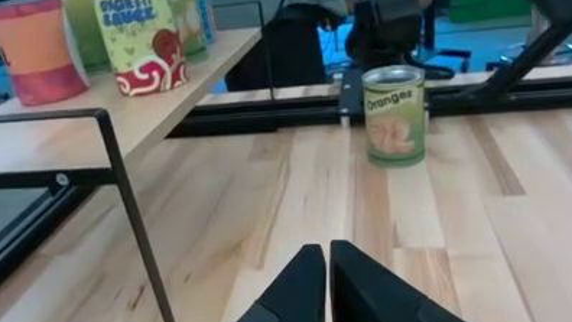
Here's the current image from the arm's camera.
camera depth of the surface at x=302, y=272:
9 cm
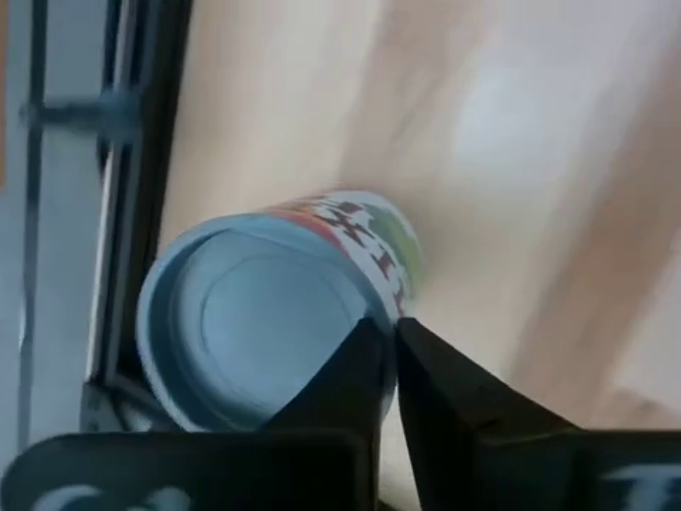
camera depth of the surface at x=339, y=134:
20 cm
